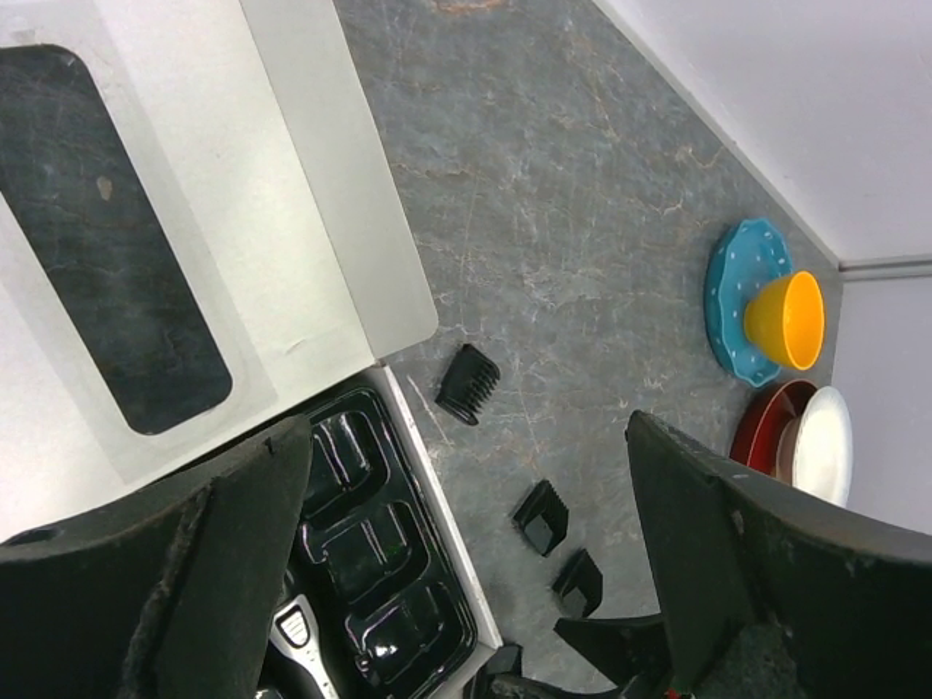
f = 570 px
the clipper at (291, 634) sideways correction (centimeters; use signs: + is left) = 9.1
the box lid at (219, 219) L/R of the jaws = left
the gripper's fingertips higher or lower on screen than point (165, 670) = higher
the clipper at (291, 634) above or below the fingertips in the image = below
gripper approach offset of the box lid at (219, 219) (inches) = 5.0
